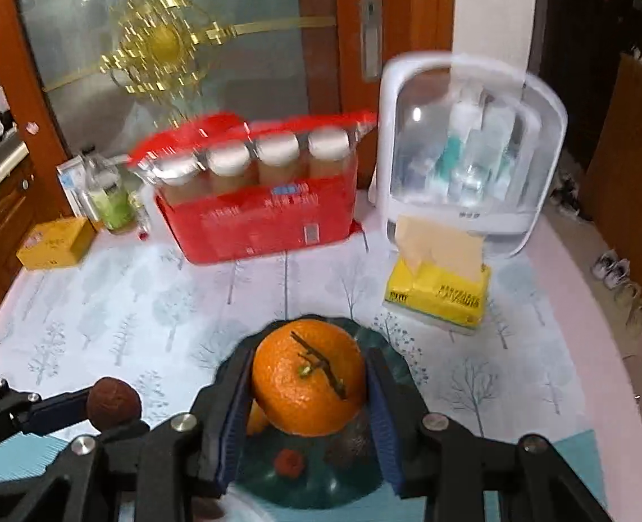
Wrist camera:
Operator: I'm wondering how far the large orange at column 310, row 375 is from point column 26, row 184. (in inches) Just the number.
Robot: 71.9
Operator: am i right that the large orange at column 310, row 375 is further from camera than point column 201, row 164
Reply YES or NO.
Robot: NO
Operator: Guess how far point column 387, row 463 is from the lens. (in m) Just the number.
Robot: 0.075
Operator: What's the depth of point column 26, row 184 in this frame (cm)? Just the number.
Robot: 117.3
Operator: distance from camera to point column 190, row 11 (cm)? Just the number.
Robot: 43.4
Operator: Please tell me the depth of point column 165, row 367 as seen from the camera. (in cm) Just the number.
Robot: 41.7
